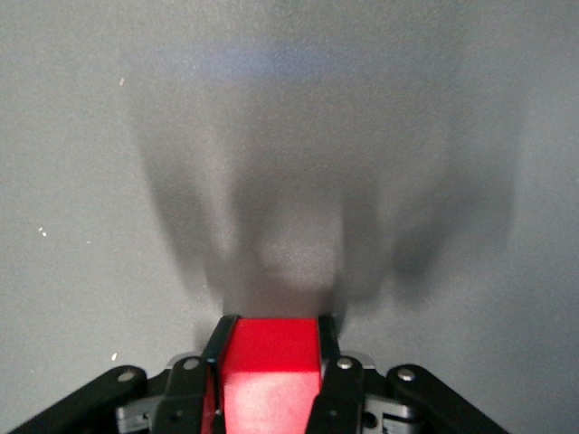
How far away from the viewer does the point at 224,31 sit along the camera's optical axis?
4.61 inches

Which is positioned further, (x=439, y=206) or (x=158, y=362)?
(x=158, y=362)

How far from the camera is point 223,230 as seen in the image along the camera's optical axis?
14.0cm

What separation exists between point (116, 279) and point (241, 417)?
0.08 meters

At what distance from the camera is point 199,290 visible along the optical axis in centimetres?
14.9

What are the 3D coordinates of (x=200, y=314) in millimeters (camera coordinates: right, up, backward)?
(-40, -42, -153)

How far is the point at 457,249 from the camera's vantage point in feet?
0.45

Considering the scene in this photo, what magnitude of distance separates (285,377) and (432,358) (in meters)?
0.08

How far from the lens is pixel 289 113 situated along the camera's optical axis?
0.410 feet

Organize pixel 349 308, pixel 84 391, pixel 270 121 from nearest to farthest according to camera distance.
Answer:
pixel 84 391, pixel 270 121, pixel 349 308

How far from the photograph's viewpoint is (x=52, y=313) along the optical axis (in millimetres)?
157

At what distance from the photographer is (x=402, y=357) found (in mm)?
156

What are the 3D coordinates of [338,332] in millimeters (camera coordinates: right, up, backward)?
(21, -50, -153)

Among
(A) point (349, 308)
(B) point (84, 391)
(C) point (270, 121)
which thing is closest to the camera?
(B) point (84, 391)

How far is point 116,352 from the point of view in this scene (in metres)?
0.16

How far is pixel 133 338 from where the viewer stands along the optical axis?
0.16m

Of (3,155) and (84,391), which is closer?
(84,391)

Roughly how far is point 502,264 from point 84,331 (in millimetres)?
184

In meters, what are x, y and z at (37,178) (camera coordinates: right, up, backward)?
(-0.100, 0.016, -0.137)

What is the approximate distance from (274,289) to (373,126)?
7.6 cm

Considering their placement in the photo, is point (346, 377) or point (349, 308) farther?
point (349, 308)

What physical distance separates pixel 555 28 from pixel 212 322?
167 mm

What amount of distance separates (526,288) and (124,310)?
172mm
